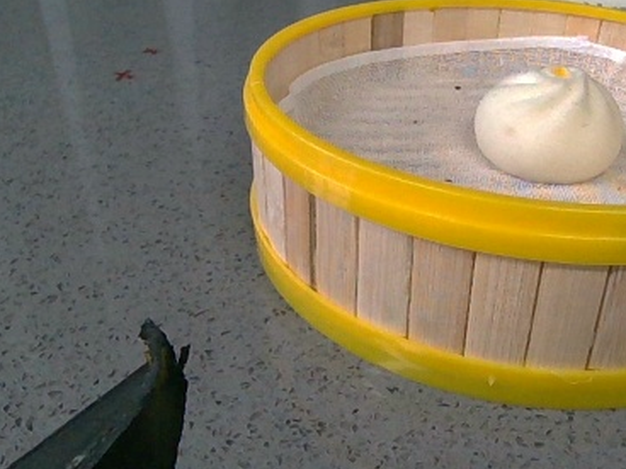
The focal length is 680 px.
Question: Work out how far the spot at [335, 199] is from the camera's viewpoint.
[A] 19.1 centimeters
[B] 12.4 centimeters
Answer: [A]

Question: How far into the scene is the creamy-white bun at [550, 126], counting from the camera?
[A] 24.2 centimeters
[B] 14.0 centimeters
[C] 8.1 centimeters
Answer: [A]

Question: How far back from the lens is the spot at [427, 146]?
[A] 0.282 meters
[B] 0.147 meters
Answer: [A]

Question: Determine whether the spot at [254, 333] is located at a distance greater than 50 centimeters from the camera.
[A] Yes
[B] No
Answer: [B]

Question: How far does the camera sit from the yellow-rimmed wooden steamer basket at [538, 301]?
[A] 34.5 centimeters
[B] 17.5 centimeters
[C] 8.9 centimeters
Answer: [B]

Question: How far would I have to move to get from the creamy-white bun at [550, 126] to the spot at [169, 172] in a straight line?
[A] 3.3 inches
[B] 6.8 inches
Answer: [B]

